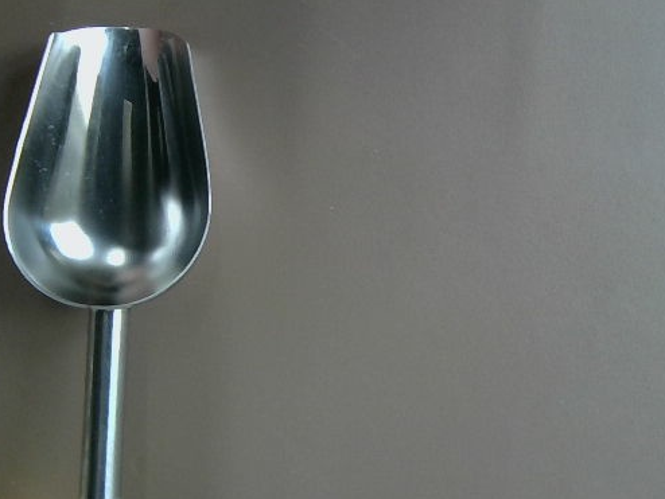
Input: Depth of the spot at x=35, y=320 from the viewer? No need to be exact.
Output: 14 in
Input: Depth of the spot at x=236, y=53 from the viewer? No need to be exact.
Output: 13 in
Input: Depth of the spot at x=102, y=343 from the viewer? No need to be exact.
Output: 12 in
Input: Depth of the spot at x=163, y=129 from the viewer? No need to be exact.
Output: 13 in
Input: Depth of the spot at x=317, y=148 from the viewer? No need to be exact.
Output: 14 in
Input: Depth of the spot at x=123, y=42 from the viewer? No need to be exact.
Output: 13 in
